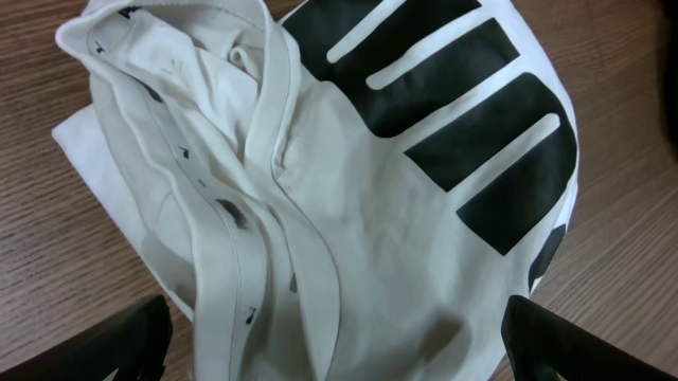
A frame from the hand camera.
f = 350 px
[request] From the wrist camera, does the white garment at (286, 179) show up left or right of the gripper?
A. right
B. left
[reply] B. left
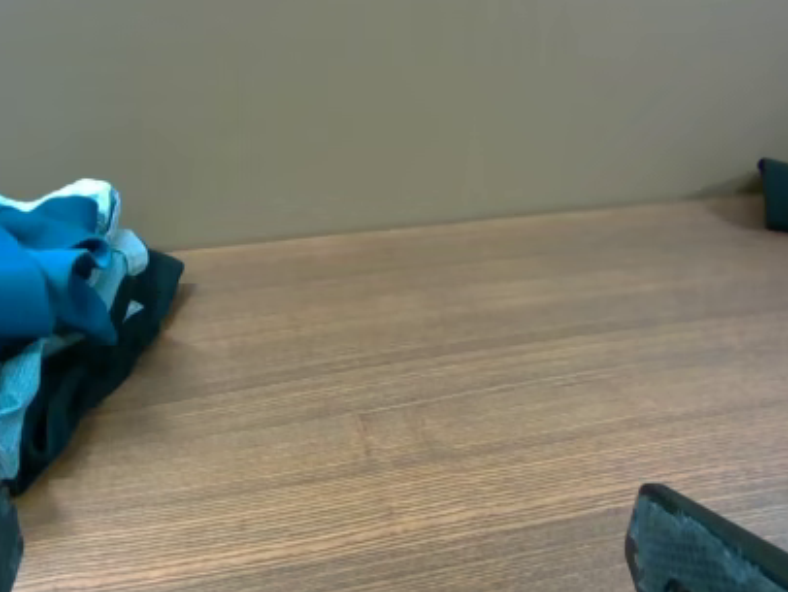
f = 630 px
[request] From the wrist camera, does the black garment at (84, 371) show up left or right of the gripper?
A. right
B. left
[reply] B. left
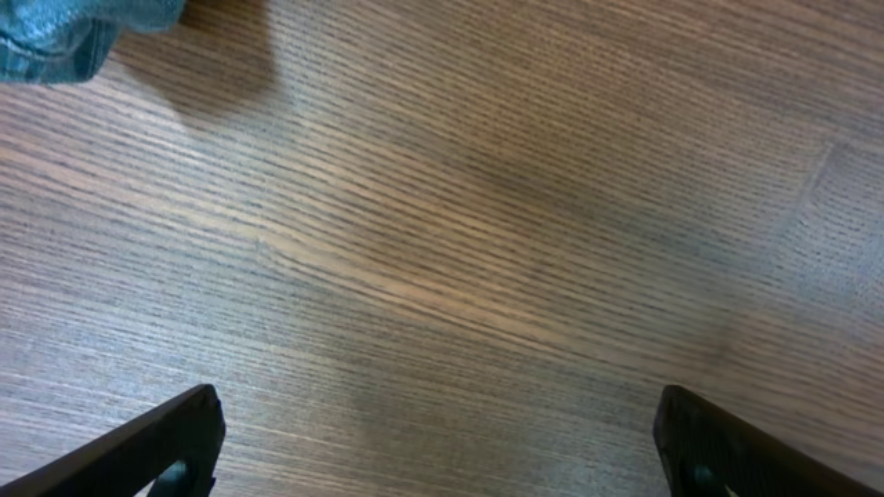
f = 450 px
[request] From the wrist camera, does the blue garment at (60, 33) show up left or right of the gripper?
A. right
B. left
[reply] B. left
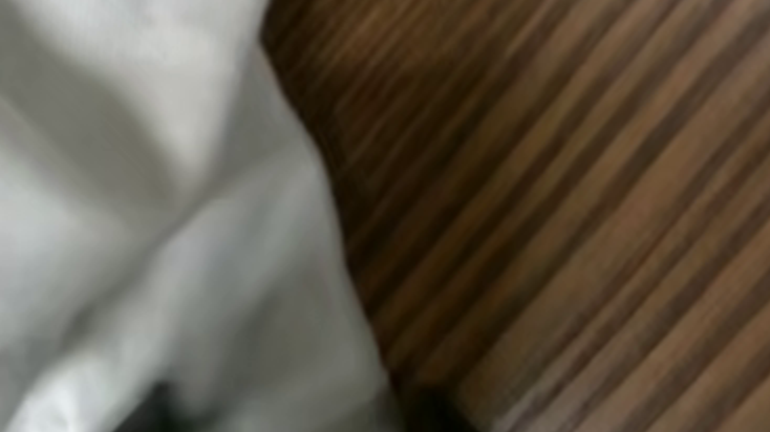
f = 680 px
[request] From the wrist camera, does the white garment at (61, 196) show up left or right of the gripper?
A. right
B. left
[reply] B. left
